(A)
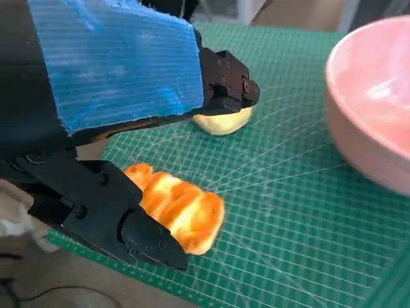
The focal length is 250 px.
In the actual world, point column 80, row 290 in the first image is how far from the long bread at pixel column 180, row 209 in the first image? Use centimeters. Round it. 81
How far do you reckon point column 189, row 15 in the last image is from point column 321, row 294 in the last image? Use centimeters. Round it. 155
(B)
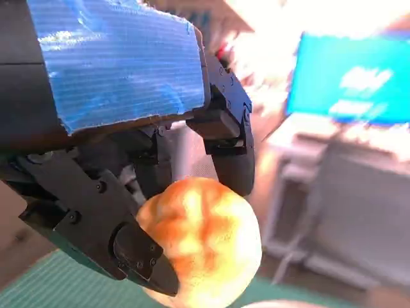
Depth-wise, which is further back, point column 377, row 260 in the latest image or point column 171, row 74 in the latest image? point column 377, row 260 in the latest image
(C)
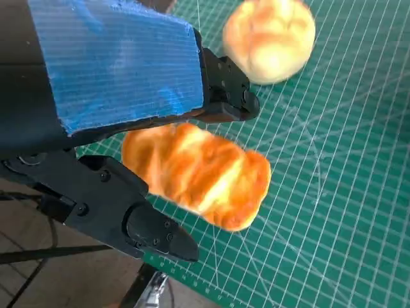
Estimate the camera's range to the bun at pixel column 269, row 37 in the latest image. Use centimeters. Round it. 20
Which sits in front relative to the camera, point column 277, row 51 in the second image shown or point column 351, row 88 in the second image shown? point column 351, row 88 in the second image shown
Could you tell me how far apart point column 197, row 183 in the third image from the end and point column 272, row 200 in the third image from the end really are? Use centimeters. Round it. 8
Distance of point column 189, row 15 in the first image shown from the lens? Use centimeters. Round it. 144
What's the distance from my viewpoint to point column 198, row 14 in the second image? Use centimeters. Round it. 271
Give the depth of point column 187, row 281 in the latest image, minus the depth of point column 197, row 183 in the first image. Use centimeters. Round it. -10
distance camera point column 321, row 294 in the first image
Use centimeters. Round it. 21
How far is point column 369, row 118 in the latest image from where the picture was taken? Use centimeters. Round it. 20
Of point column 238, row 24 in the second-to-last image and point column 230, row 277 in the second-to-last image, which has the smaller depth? point column 230, row 277 in the second-to-last image
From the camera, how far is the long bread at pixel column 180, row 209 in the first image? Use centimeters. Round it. 21
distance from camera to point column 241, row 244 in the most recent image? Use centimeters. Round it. 19
